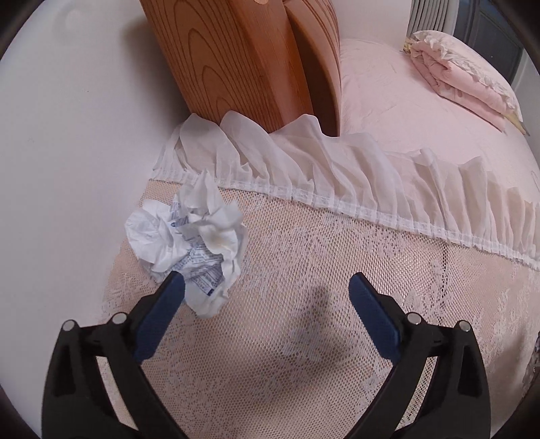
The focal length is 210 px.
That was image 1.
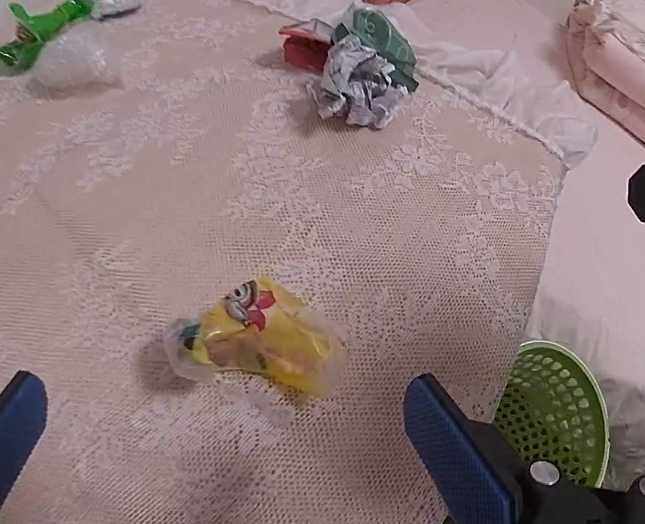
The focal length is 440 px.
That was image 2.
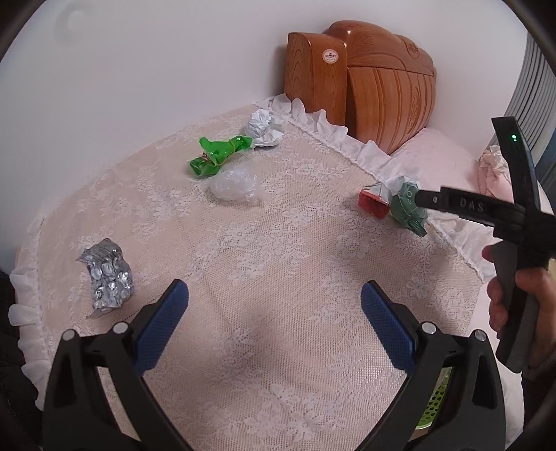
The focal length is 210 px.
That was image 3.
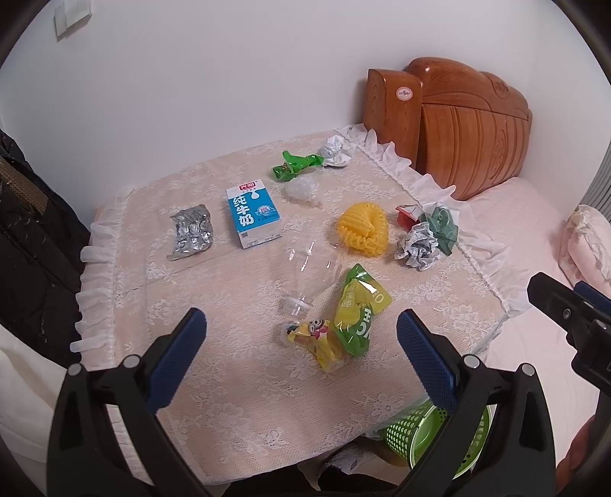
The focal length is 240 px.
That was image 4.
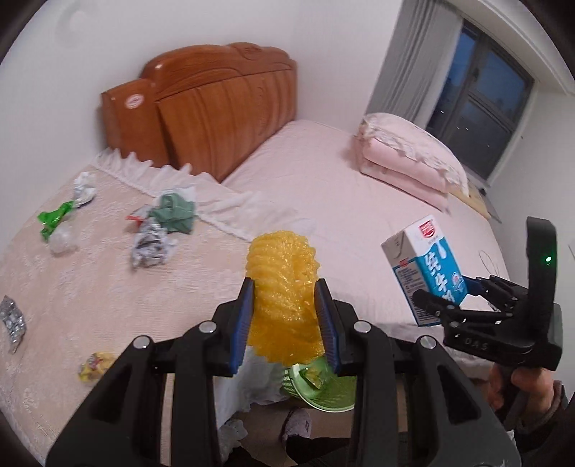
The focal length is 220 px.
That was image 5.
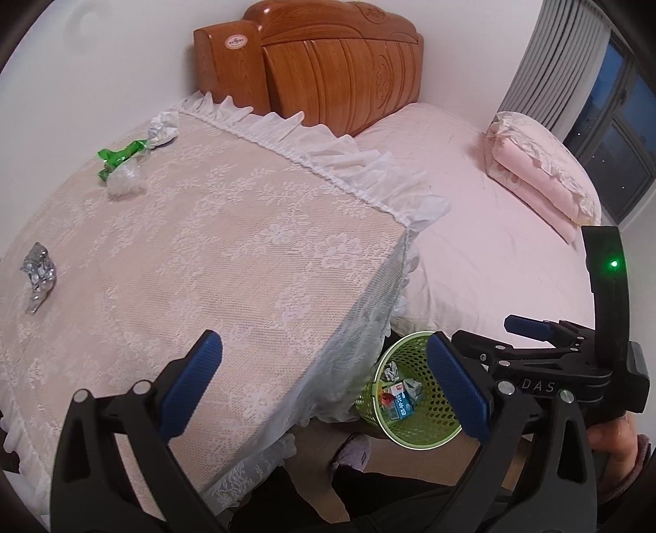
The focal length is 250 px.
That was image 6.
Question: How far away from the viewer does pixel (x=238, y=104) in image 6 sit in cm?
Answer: 46.9

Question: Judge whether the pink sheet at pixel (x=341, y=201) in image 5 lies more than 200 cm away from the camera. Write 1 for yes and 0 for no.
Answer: 0

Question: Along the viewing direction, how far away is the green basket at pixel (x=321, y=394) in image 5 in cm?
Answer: 61.5

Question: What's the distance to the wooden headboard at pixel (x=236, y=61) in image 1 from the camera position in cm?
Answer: 12.6

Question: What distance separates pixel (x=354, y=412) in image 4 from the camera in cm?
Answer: 20.3

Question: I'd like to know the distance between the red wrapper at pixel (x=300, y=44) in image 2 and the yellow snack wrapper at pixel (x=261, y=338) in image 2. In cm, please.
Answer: 24.7

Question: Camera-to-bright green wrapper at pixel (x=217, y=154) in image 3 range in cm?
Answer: 28.0

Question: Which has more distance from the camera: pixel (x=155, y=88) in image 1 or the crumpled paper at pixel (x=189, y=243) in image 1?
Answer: pixel (x=155, y=88) in image 1

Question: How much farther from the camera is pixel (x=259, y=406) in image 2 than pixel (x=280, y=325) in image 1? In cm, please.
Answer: 6.0

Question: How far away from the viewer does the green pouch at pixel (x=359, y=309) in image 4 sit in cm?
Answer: 24.9

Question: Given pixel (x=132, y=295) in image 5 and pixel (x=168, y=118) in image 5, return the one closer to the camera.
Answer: pixel (x=132, y=295) in image 5

